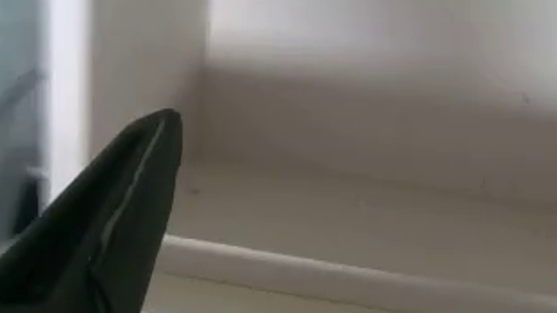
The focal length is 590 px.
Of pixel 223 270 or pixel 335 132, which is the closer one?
pixel 223 270

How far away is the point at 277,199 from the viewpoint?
13.55 inches

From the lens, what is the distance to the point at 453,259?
0.940 feet

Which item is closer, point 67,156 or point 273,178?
point 67,156

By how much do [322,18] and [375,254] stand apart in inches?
6.64

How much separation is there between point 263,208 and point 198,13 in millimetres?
133

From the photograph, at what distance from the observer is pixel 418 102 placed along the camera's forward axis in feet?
1.244

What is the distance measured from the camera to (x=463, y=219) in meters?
0.339

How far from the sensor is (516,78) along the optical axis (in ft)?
1.181

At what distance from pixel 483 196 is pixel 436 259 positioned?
4.55 inches

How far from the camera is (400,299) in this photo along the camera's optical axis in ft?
0.873

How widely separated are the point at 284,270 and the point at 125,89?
0.378 ft

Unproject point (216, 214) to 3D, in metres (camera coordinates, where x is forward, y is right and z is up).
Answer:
(0.317, -0.031, -0.030)

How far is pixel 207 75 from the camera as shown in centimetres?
40.8

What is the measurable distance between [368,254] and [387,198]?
0.083 metres

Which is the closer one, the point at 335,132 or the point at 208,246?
the point at 208,246

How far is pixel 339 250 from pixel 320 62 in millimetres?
148

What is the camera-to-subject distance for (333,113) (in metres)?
0.395

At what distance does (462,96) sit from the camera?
0.371m

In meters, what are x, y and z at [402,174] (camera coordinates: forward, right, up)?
(0.394, 0.085, -0.013)

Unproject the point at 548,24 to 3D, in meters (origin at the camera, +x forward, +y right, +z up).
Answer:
(0.350, 0.170, 0.083)
